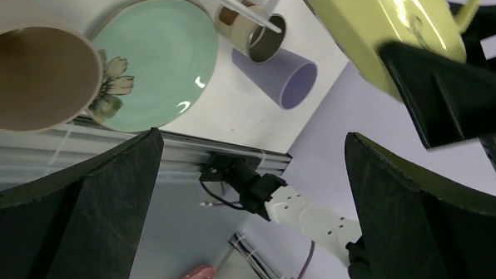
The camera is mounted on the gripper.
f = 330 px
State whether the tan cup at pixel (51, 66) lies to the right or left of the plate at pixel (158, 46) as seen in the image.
Left
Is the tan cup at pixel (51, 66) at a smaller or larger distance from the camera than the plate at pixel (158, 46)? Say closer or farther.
Closer
